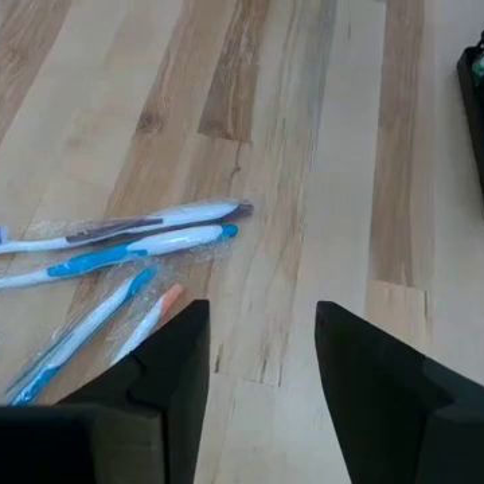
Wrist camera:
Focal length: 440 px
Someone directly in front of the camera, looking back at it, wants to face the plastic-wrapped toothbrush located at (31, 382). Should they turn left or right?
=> right
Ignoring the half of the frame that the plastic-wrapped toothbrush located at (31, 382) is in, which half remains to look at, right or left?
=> right
